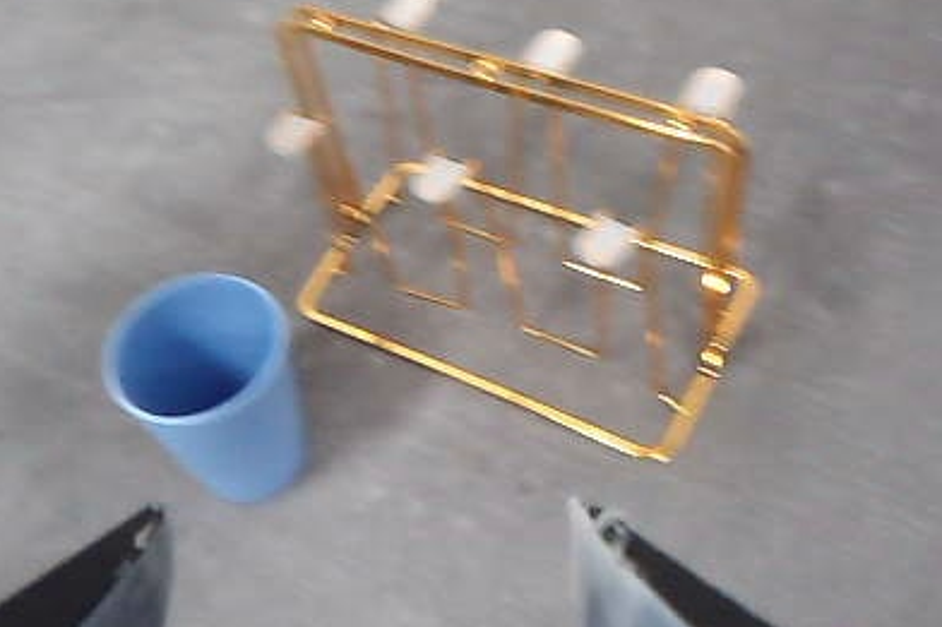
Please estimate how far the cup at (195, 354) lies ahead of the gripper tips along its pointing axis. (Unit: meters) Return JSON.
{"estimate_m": 0.400}
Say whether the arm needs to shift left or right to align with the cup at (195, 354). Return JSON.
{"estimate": "left"}
